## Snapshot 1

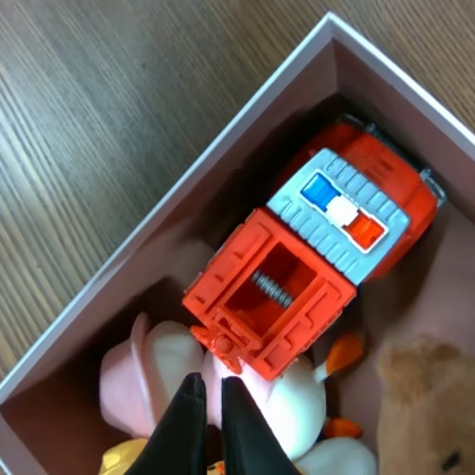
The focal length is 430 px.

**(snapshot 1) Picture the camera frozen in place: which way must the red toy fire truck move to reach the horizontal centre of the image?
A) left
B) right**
A

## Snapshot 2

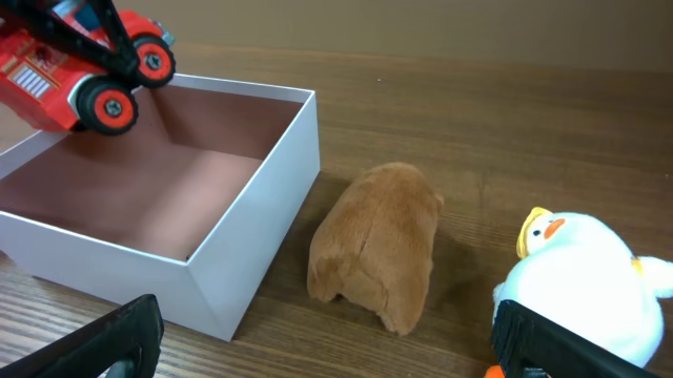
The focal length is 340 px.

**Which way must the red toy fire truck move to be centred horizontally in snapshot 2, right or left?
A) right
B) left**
A

